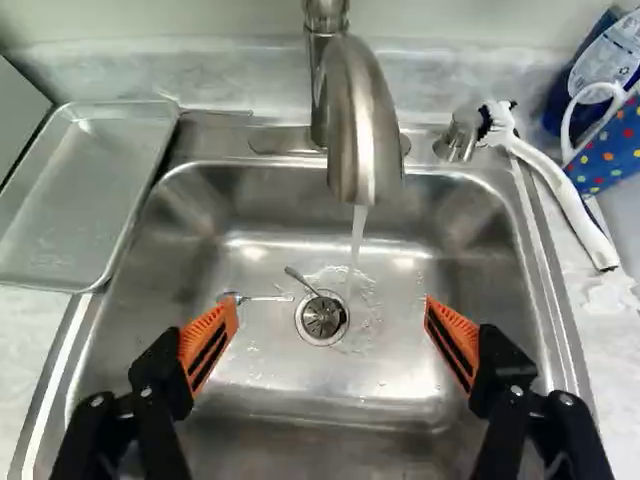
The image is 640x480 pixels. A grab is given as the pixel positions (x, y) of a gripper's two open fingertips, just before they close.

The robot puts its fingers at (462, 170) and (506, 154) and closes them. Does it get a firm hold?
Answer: No

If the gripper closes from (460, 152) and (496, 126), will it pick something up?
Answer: No

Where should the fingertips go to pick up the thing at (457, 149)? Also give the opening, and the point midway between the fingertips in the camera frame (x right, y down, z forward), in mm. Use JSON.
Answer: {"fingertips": [[434, 135], [485, 138]], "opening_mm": 76, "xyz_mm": [193, -167, 349]}

